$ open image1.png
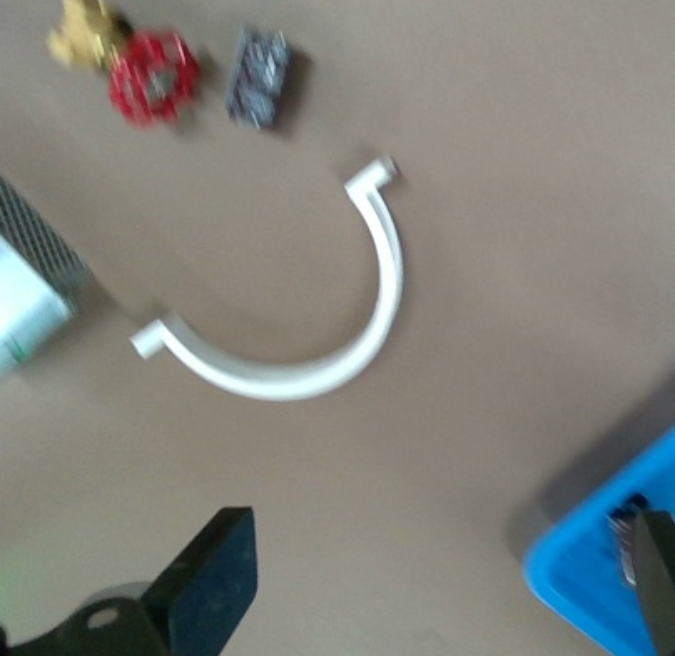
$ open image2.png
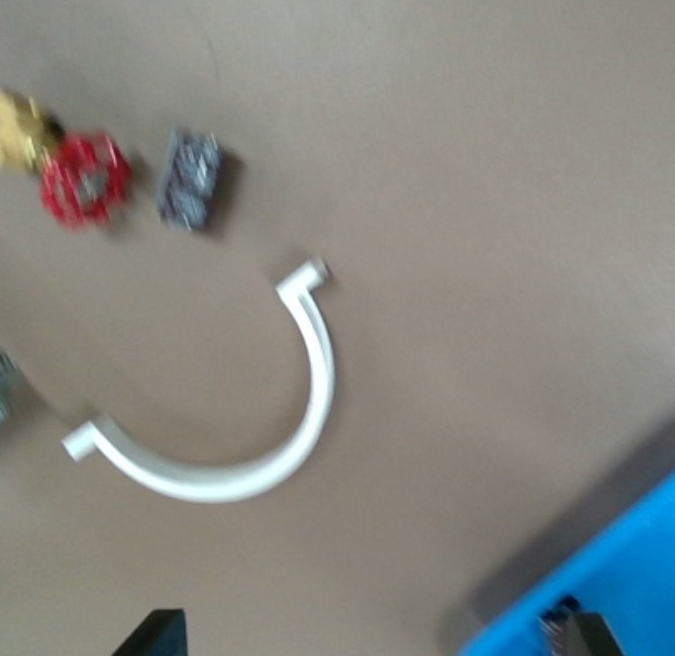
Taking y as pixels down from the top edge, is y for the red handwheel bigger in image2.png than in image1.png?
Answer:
yes
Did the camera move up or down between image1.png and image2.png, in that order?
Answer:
up
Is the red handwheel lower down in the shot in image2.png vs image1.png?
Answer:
yes
